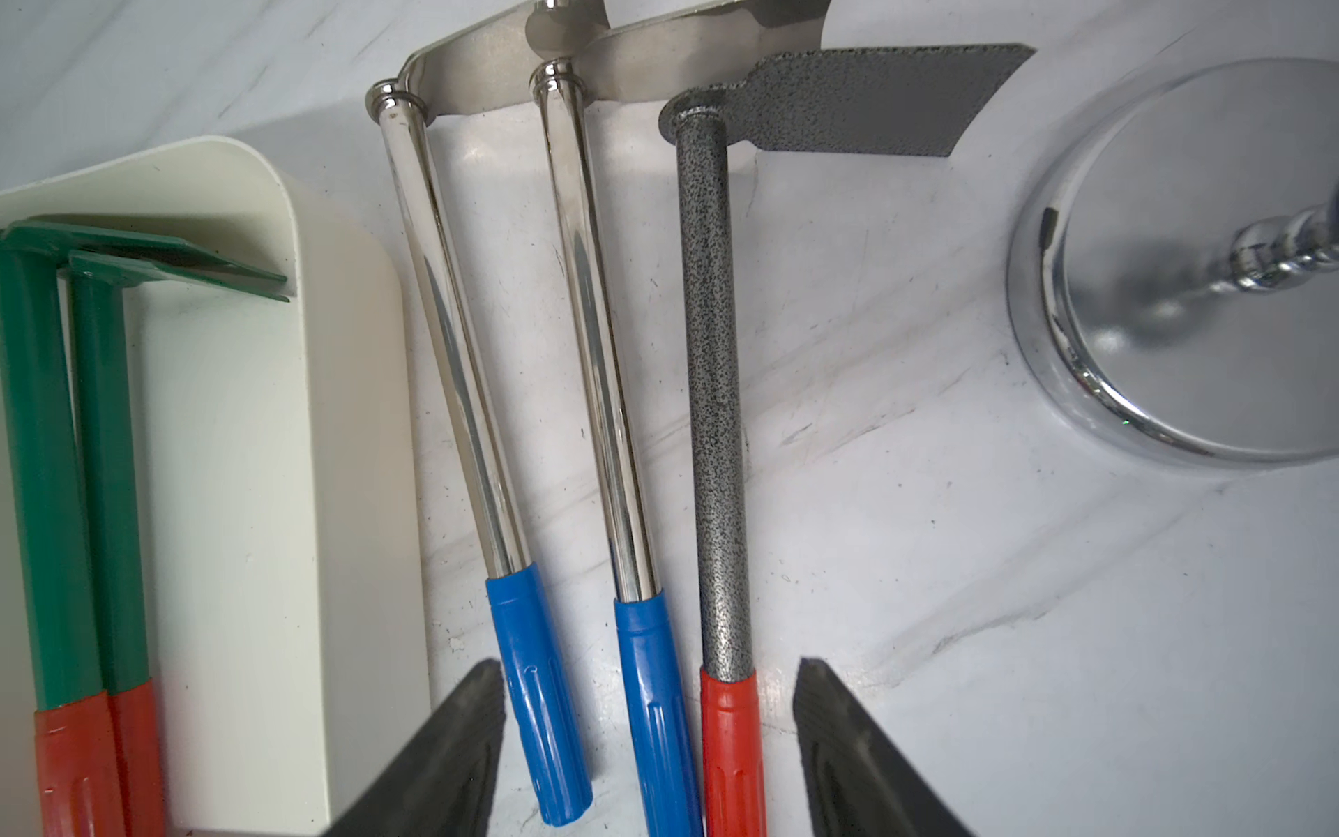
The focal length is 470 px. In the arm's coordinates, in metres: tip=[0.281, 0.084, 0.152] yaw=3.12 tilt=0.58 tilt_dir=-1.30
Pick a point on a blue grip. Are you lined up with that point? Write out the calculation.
Blue grip: pixel (667, 771)
Going straight down, the gripper lands at: (701, 565)
Offset right in the picture ~ -0.015 m
Offset up in the picture ~ -0.086 m
Picture right, in the arm's axes = (cos(yaw), sin(yaw)) = (cos(3.12), sin(3.12)) = (-1.000, 0.022)
Picture up, in the arm's axes = (-sin(yaw), cos(yaw)) = (-0.022, -1.000)
Move = offset right * picture right + offset up * picture up = -0.015 * (-1.000, 0.022) + (-0.086) * (-0.022, -1.000) = (0.017, 0.086) m
Goal = tip + move = (0.281, 0.084) + (0.017, 0.086) = (0.298, 0.170) m
Length of the move = sqrt(0.017**2 + 0.086**2) = 0.088 m
Lined up (within 0.02 m)? 0.088 >= 0.02, so no
